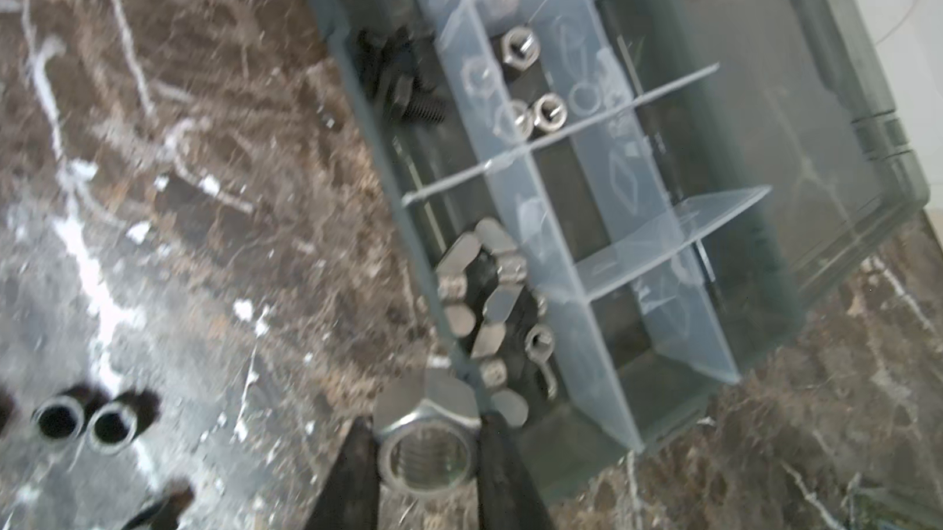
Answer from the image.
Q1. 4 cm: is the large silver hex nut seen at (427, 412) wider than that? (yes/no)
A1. no

